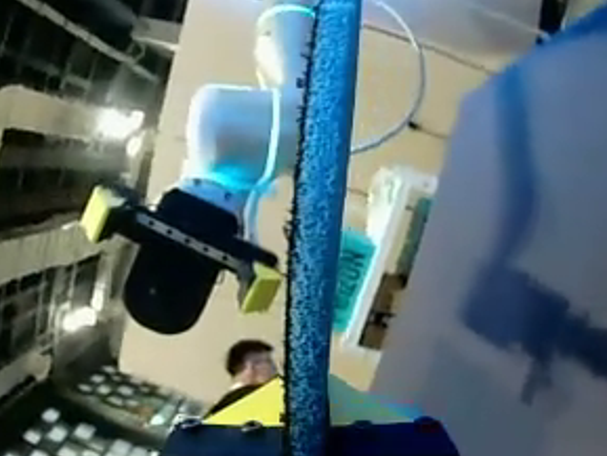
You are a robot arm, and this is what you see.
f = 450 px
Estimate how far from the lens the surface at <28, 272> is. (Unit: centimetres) ~565.9 cm
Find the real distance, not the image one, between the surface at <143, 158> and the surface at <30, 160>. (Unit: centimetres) ~210.7 cm
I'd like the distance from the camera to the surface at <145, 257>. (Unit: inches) ~12.8 in
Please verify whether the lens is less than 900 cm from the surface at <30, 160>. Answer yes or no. yes
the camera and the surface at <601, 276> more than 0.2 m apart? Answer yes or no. yes
